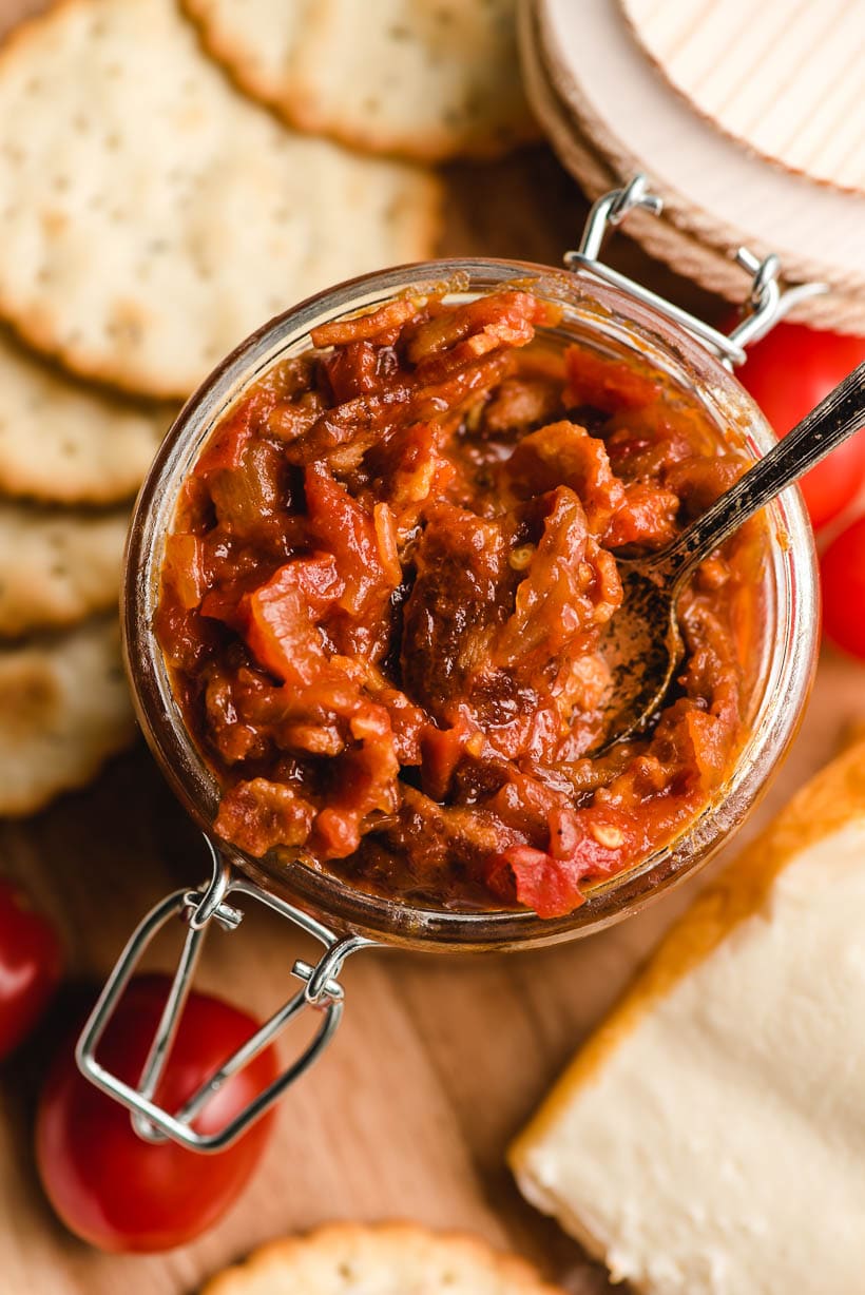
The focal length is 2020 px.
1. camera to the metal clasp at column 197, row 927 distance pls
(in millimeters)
About 228 mm
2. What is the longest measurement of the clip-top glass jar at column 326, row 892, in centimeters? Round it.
About 12 cm
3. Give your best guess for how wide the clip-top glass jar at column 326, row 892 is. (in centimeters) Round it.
About 8 cm
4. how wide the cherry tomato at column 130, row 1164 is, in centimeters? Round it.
About 3 cm
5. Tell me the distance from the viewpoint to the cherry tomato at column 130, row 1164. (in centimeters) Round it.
About 27 cm
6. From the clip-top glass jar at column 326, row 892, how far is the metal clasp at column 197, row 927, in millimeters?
About 21 mm
